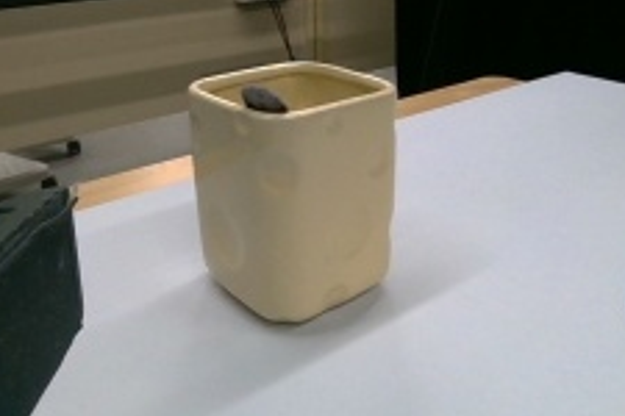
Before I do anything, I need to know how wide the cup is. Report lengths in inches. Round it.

4

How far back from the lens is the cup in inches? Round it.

10

